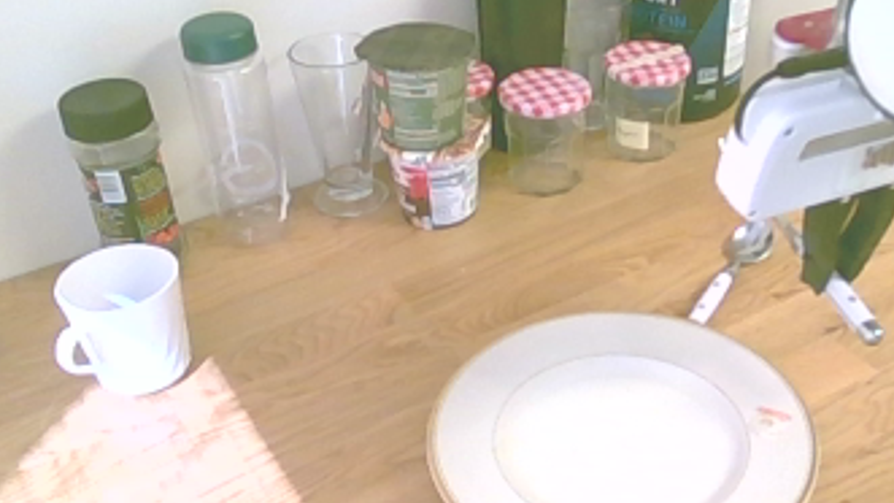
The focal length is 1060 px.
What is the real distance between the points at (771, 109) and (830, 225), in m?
0.12
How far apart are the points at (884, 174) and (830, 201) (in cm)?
3.4
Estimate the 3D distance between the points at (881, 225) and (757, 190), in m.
0.13
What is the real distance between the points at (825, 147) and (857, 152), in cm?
2.3
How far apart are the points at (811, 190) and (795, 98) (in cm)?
6.6
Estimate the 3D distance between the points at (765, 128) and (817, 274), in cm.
16.5
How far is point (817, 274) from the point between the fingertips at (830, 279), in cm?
1.8
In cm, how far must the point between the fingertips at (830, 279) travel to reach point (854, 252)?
3.0
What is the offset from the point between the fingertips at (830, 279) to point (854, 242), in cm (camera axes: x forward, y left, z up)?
-2.5, -0.9, 2.4
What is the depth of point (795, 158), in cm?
58.3
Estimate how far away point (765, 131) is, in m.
0.57
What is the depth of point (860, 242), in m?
0.68
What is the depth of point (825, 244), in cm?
67.0
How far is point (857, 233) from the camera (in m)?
0.68
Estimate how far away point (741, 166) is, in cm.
58.8
